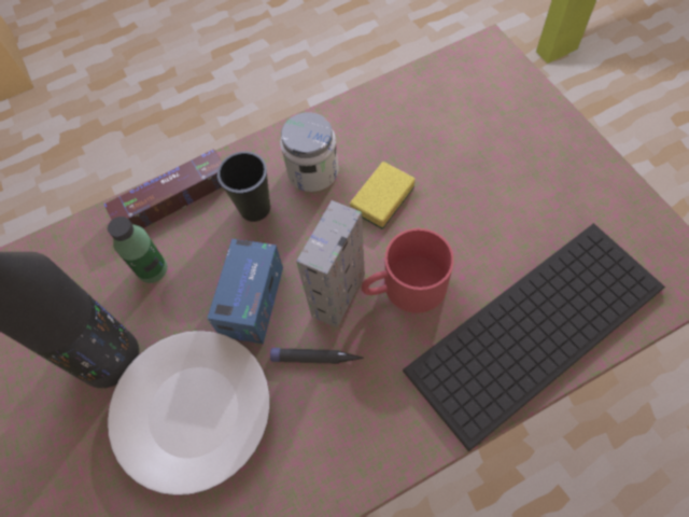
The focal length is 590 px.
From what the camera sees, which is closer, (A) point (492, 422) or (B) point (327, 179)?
(A) point (492, 422)

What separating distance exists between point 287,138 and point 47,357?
1.386 ft

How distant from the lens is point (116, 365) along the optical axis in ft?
2.527

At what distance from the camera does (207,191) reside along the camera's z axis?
0.929m

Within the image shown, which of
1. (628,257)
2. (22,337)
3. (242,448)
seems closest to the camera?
(22,337)

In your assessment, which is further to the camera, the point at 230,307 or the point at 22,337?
the point at 230,307

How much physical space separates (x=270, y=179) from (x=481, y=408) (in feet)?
1.545

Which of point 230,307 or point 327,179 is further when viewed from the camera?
point 327,179

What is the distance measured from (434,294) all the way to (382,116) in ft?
1.167

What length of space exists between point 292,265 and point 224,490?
1.042ft

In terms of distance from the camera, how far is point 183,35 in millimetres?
2343

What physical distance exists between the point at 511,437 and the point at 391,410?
37.35 inches

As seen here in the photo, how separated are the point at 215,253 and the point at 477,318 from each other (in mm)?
392

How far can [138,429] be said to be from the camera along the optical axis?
76.8 centimetres

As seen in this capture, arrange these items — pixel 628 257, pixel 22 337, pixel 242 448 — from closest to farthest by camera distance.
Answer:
pixel 22 337 < pixel 242 448 < pixel 628 257

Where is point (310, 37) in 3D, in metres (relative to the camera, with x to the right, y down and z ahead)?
(-0.131, -0.857, 2.301)

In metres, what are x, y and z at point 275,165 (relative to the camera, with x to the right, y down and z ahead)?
(-0.112, -0.150, 0.957)

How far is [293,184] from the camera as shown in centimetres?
92.9

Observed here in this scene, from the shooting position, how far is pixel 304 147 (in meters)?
0.846

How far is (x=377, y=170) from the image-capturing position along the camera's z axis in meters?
0.911

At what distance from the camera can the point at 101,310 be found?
721mm

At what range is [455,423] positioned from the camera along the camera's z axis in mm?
745

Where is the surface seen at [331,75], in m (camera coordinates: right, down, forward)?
(-0.050, -0.677, 2.205)
